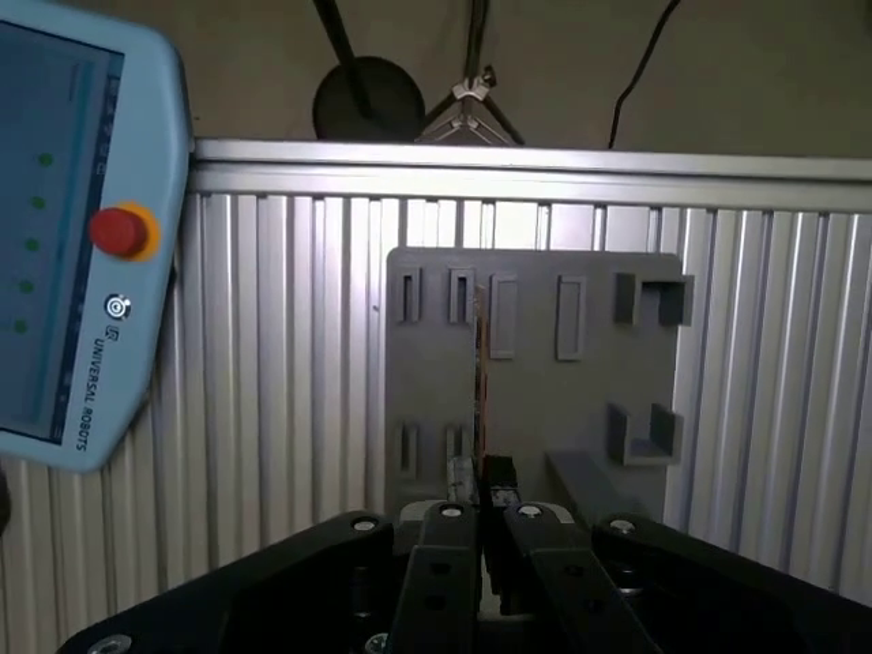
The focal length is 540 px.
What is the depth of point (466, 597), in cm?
8.5
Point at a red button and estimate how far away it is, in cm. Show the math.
Location: (116, 230)
Opposite edges: (118, 209), (118, 255)
Size in pixels = 255 − 209 = 46 px
Actual size ≈ 2.8 cm
Depth = focal length × actual size / size in pixels = 540 × 2.8 / 46 = 32.9 cm
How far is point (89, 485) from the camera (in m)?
0.400
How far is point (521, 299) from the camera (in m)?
0.376
